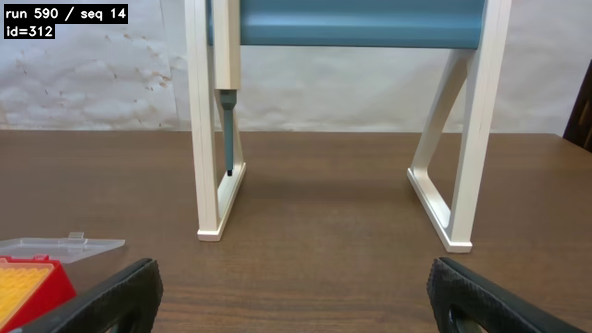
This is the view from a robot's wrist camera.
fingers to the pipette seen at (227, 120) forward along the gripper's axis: 22.1 centimeters
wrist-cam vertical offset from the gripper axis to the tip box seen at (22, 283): 11.0 centimeters down
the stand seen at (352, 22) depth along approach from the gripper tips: 23.7 centimeters
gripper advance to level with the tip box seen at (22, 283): 8.2 centimeters
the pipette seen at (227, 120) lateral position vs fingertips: 7.3 centimeters left
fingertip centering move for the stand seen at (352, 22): 4.8 centimeters right, then 6.1 centimeters up
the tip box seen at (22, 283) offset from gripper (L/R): 20.7 centimeters left
